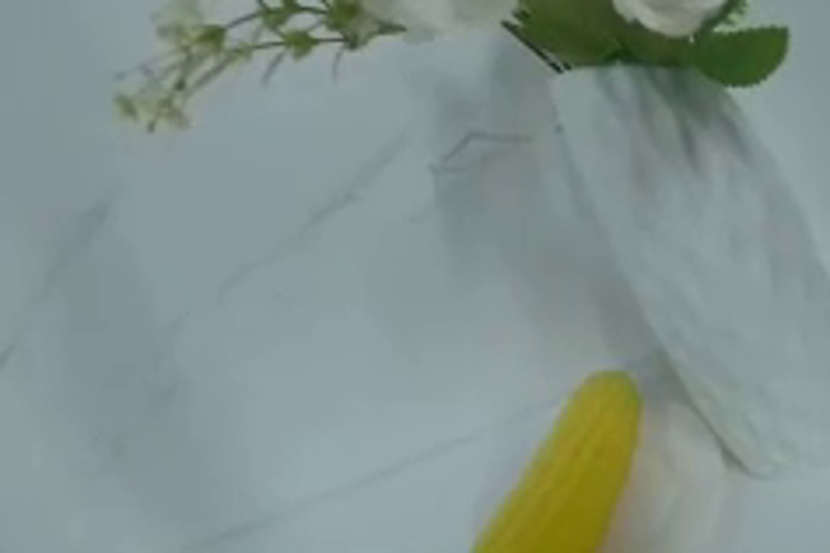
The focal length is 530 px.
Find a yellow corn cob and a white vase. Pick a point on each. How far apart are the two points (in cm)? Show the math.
Yellow corn cob: at (562, 477), depth ≈ 27.3 cm
White vase: at (709, 267), depth ≈ 17.1 cm
Difference across the image ≈ 10.8 cm
Depth difference = 27.3 − 17.1 = 10.2 cm
Total distance = √(difference across the image² + depth difference²) = √(10.8² + 10.2²) = 14.9 cm
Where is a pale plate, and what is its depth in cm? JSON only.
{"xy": [702, 516], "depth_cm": 24.7}
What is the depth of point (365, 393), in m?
0.417
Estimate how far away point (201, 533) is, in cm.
56.6
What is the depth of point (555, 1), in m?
0.127
